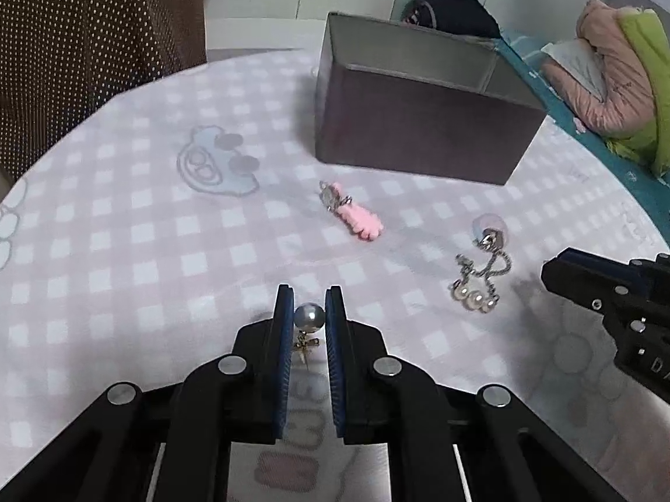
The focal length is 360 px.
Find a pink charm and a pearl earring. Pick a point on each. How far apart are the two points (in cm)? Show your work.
Pink charm: pixel (358, 220), depth ≈ 18.6 cm
Pearl earring: pixel (309, 317), depth ≈ 12.4 cm
Gap in the image plane ≈ 4.1 cm
Depth gap = 18.6 - 12.4 = 6.2 cm
Distance = √(gap in the image plane² + depth gap²) = √(4.1² + 6.2²) = 7.4 cm
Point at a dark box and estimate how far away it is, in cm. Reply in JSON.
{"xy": [419, 130], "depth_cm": 20.0}
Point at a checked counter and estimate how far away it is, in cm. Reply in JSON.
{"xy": [122, 240], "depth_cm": 16.5}
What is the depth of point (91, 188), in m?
0.183
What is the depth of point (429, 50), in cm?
24.9
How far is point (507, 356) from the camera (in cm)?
14.8
